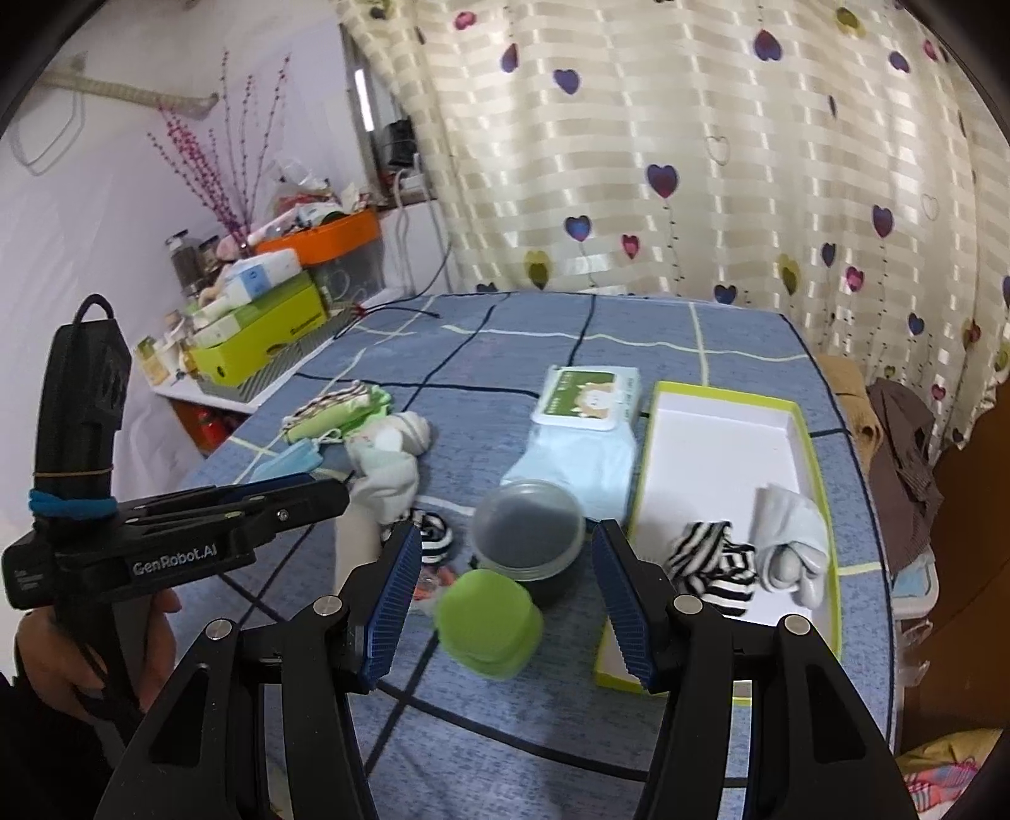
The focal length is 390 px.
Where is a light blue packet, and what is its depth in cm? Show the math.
Position in the image: (582, 459)
Edges: (533, 411), (638, 454)
Size in pixels = sqrt((638 - 533)^2 + (454 - 411)^2) = 113 px
Actual size ≈ 8.2 cm
Depth = focal length * actual size / size in pixels = 390 * 8.2 / 113 = 28.3 cm
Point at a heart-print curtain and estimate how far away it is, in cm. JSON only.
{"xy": [694, 156], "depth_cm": 45.8}
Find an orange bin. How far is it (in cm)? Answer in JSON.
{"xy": [327, 243], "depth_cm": 67.4}
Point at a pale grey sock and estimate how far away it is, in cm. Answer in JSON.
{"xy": [790, 544], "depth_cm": 19.3}
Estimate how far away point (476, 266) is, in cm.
68.9
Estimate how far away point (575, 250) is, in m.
0.61
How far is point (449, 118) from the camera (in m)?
0.54
